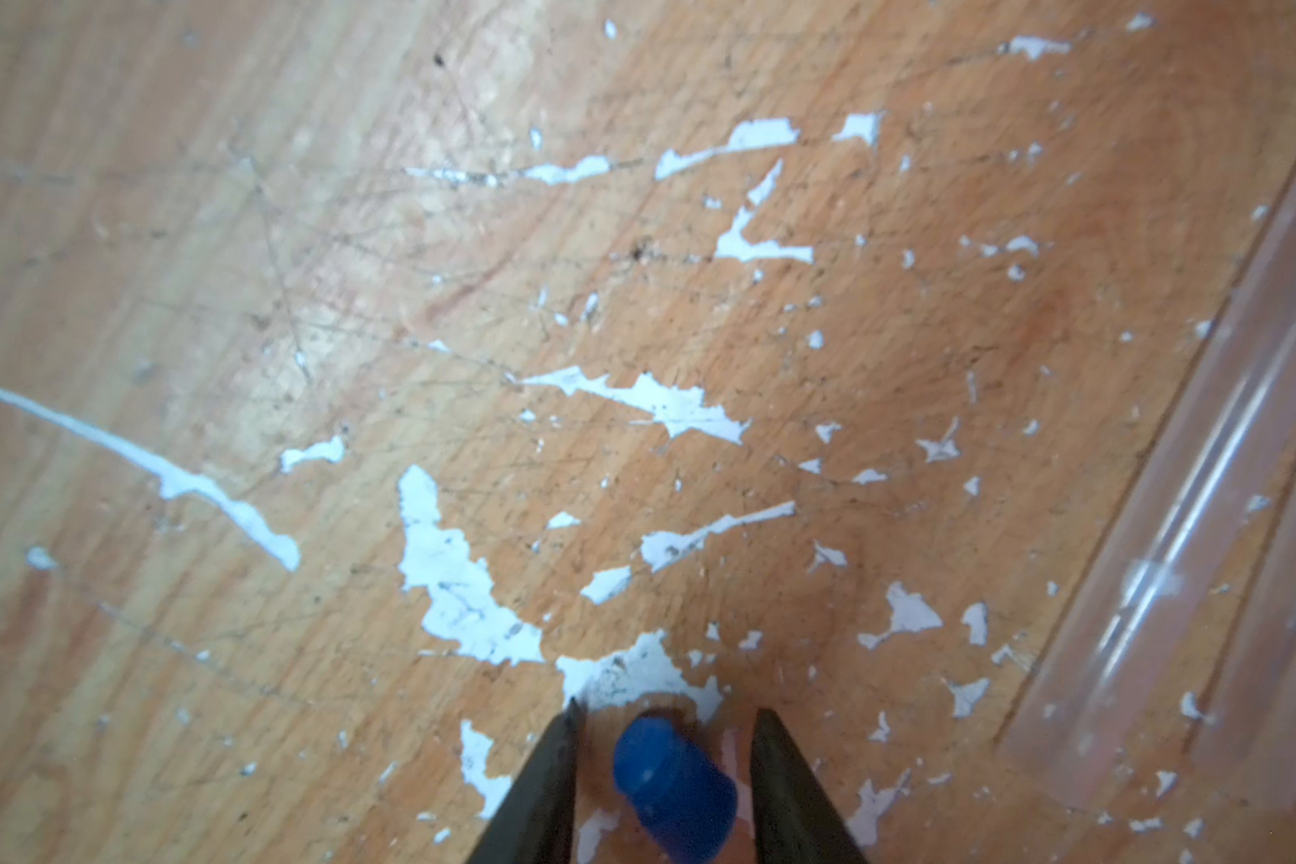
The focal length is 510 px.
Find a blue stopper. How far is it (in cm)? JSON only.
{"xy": [673, 787], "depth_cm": 8.7}
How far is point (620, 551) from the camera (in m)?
0.092
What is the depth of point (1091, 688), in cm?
11.1
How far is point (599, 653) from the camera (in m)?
0.096
